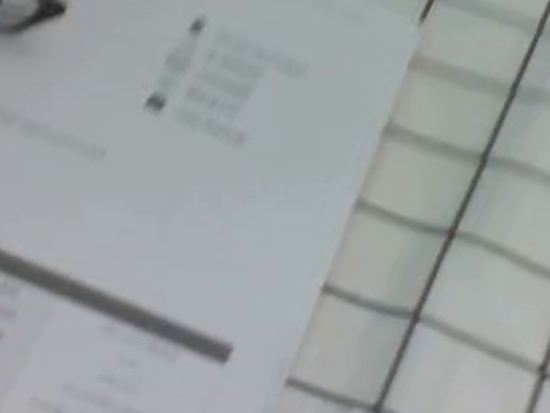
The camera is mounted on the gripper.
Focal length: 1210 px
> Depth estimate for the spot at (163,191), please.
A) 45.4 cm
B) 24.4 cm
A
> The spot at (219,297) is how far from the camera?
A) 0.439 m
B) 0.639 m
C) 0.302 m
A
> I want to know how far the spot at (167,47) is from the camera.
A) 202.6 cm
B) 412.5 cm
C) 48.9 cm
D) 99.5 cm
C
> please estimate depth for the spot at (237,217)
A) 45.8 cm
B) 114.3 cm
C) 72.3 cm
A
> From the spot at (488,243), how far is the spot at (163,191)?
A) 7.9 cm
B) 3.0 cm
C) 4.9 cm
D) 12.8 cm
D
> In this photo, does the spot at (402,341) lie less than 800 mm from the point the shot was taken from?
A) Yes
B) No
A
